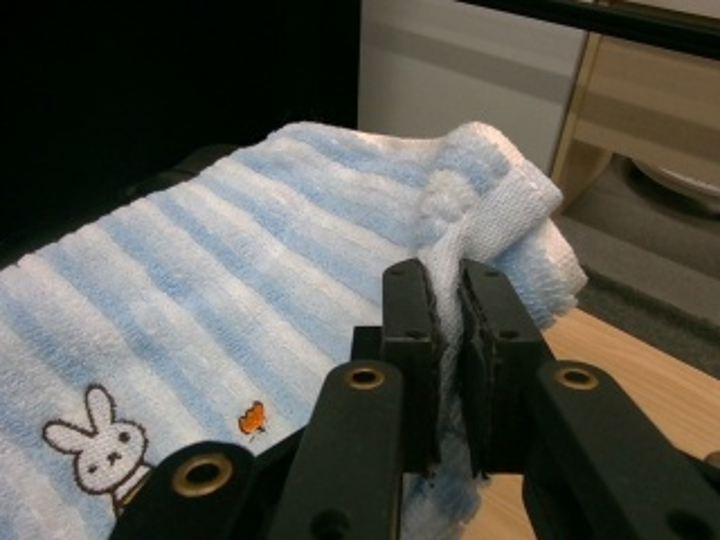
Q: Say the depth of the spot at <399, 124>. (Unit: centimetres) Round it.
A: 157 cm
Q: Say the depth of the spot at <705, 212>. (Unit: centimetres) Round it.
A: 154 cm
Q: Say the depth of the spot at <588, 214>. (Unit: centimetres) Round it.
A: 153 cm
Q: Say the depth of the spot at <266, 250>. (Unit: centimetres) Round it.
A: 17 cm
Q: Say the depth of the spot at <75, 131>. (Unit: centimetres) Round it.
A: 132 cm
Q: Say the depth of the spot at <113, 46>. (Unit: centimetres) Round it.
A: 126 cm
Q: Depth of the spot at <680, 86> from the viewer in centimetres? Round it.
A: 105 cm
